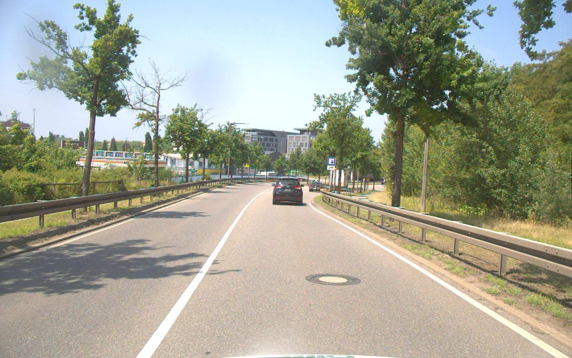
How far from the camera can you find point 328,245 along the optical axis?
11135 millimetres

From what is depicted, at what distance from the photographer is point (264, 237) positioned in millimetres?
12508

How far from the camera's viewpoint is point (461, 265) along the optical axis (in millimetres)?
8164

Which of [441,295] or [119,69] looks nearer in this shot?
[441,295]

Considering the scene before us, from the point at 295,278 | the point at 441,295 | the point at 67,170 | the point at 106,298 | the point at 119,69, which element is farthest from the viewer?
the point at 67,170

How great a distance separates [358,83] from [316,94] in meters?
10.4

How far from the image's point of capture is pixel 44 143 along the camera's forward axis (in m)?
25.5

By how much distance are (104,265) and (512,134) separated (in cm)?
1826

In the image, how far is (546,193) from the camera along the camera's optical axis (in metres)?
18.5

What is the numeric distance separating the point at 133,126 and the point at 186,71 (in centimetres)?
473

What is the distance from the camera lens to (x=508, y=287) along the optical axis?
6.56 metres

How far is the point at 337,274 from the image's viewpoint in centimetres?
782

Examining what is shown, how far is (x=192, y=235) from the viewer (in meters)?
12.5

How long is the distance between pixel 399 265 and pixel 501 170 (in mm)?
13993

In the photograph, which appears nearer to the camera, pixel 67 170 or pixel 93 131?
pixel 93 131

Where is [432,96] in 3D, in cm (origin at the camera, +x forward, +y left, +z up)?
(1785, -525, 280)

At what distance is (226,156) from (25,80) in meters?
52.0

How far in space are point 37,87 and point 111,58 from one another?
8.05 ft

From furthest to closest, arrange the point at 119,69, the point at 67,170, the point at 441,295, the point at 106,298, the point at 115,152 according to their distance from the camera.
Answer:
the point at 115,152, the point at 67,170, the point at 119,69, the point at 441,295, the point at 106,298

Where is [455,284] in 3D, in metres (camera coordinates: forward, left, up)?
(7.14, -2.45, -1.53)

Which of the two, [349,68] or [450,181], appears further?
[450,181]

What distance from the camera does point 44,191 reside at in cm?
2084

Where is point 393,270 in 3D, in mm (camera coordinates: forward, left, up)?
(8043, -1712, -1505)
